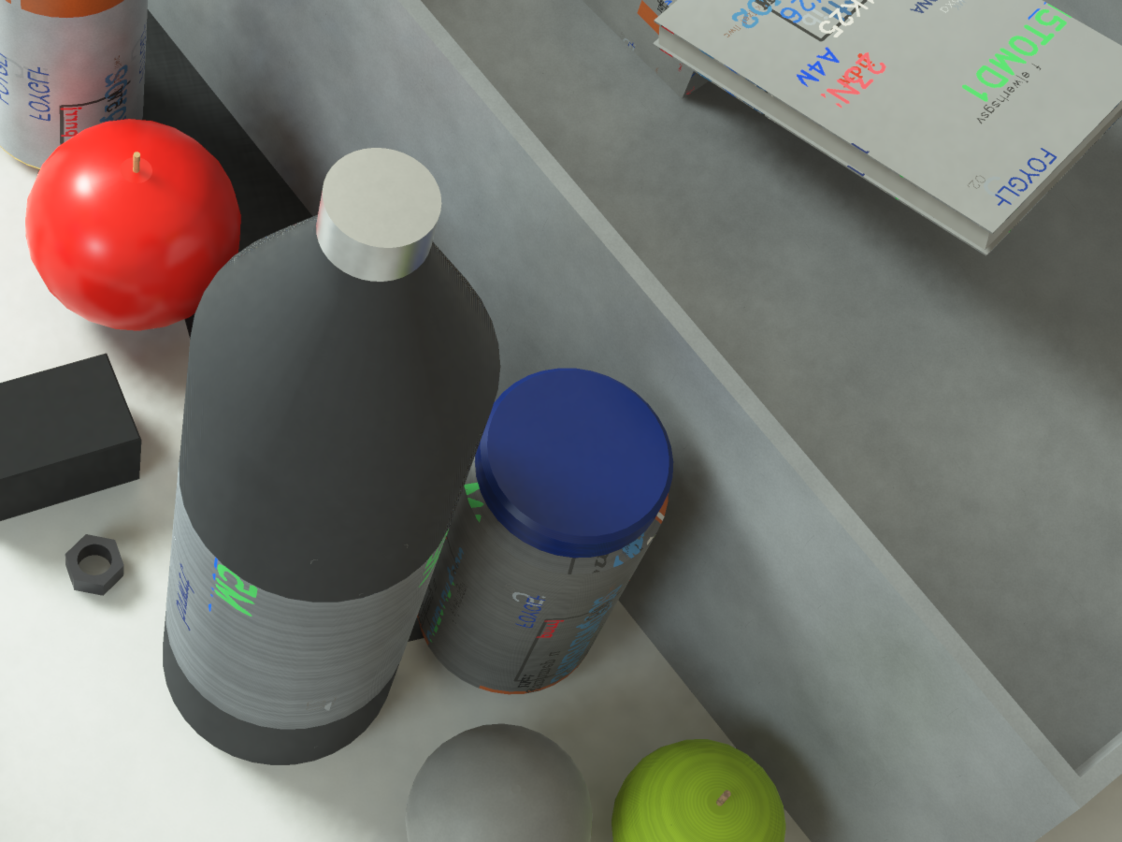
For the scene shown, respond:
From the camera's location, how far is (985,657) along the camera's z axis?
844 millimetres

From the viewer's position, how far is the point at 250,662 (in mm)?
682

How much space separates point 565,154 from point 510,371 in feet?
0.509

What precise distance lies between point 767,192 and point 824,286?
0.053 metres

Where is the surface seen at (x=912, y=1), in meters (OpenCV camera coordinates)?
(0.153, -0.183, 0.902)

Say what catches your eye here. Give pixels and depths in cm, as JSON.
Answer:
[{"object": "nut", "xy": [92, 549], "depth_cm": 78.5}]

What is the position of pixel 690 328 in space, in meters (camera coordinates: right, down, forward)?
(0.043, -0.031, 0.689)

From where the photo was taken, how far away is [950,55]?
2.902 ft

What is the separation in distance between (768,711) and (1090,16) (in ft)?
1.427

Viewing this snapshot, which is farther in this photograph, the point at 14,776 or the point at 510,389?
the point at 14,776

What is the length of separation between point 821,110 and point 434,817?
0.344 metres

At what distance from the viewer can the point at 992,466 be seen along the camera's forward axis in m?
0.888

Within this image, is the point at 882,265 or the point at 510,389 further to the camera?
the point at 882,265

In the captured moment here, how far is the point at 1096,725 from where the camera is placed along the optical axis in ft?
2.754

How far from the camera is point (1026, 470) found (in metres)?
0.891

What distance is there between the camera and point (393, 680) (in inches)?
30.25

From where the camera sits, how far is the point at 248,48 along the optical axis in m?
0.850

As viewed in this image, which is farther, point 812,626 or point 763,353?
point 763,353
